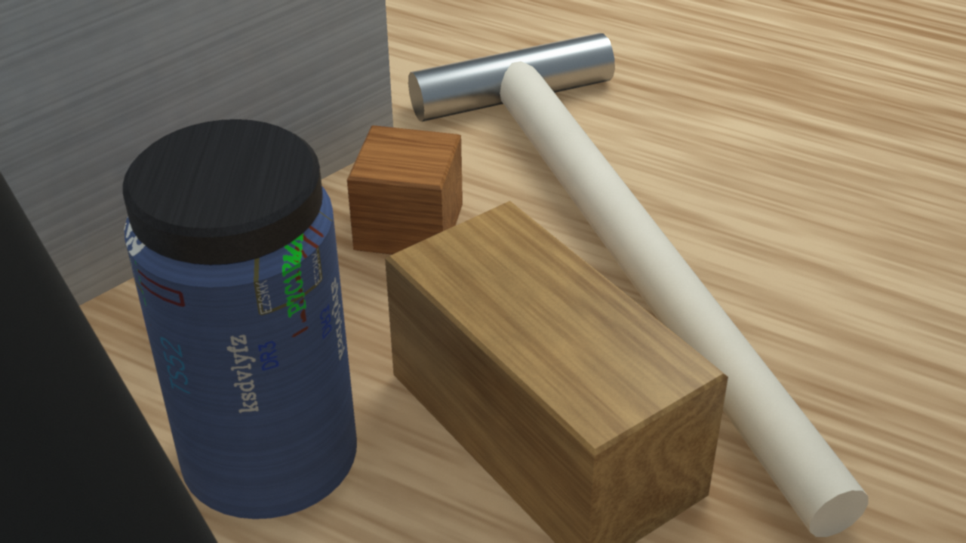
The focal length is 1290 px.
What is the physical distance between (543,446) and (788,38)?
392 mm

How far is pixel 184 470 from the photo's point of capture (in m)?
0.486

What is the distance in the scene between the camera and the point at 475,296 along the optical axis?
0.483 m

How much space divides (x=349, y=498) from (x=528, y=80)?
269 mm

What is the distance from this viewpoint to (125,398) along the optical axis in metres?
0.248

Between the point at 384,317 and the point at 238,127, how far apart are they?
6.21 inches

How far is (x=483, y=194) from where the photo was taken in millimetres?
642

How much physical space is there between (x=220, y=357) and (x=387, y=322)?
0.152 meters

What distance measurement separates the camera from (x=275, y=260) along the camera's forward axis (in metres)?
0.411

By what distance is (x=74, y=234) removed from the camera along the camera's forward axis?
56.0 cm

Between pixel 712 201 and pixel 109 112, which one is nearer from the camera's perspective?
pixel 109 112

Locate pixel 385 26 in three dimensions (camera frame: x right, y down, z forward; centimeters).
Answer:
(-4.8, -12.0, 63.1)

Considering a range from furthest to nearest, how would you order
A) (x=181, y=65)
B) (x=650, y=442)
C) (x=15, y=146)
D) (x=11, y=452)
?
1. (x=181, y=65)
2. (x=15, y=146)
3. (x=650, y=442)
4. (x=11, y=452)

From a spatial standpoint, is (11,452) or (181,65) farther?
(181,65)

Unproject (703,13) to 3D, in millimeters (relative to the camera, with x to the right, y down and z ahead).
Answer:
(133, -155, 776)

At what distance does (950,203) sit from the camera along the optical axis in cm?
63.4

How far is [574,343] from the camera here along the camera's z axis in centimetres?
46.4
